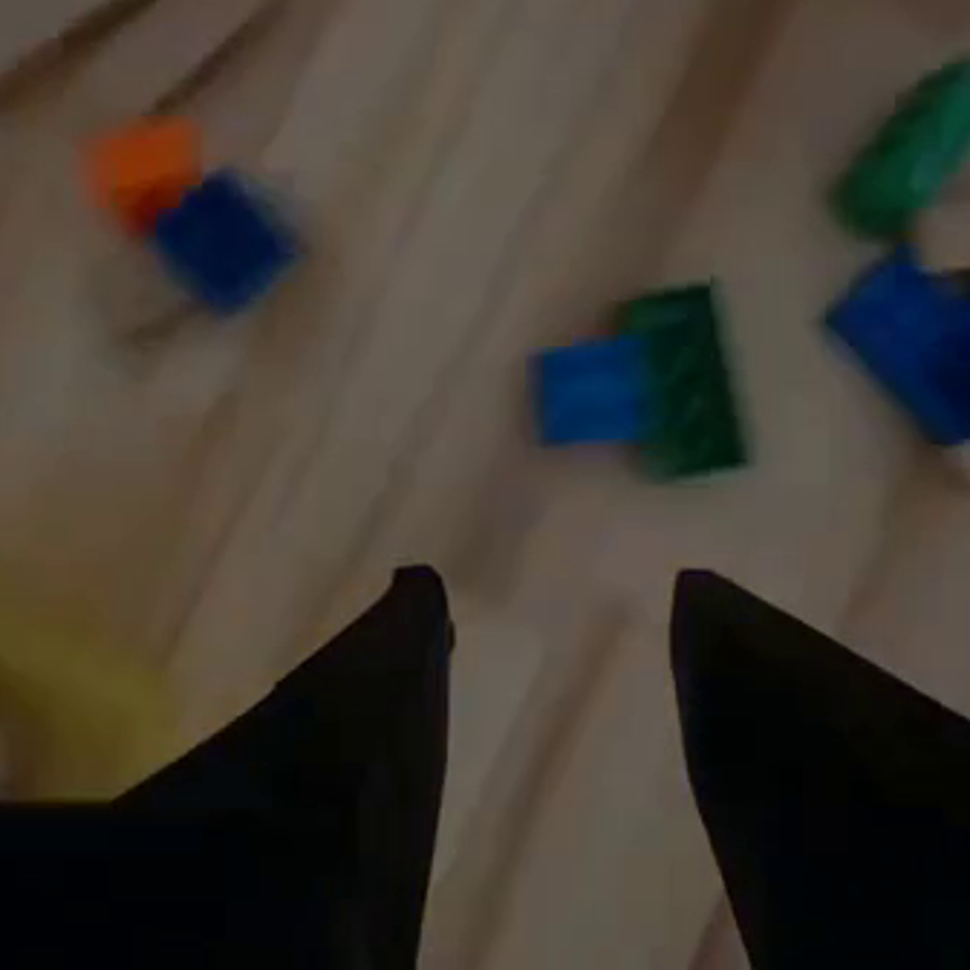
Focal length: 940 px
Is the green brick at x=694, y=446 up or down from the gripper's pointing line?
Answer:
Shift down.
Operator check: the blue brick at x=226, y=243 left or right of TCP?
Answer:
Left, no doubt.
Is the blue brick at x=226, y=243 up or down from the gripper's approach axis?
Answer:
It's up in the gripper's frame.
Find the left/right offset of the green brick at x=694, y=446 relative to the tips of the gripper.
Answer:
It comes to 5.8 centimeters right.
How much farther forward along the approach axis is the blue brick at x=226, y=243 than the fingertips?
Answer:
18.9 centimeters or so.
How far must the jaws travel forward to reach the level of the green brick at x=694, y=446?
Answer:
It's 19.4 centimeters.
